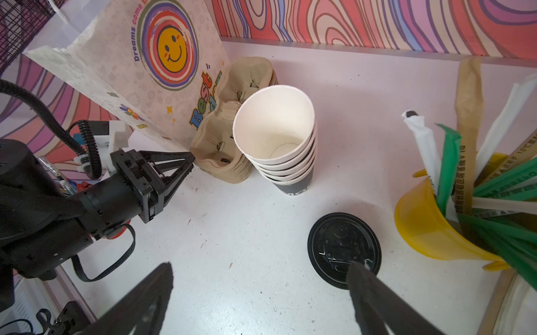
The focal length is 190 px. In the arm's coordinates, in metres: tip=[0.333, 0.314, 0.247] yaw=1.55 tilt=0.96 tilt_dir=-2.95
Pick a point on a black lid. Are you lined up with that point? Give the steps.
Black lid: pixel (342, 240)
Spot straight below the gripper: (301, 270)
Gap right in the image ≈ 0.064 m
Gap up in the image ≈ 0.037 m
Image right, in the arm's axes = (cos(yaw), sin(yaw)) = (cos(1.55), sin(1.55)) = (0.021, 1.000)
Image up, in the arm's axes = (-sin(yaw), cos(yaw)) = (-1.000, 0.021)
Move = gap right × image right + gap up × image up = 0.064 × (0.021, 1.000) + 0.037 × (-1.000, 0.021) = (-0.036, 0.065) m
New position = tip + move = (0.333, 0.314) + (-0.036, 0.065) = (0.297, 0.379) m
Distance to move = √((-0.036)² + 0.065²) = 0.074 m
Lined up (within 0.02 m)? 0.074 ≥ 0.02, so no
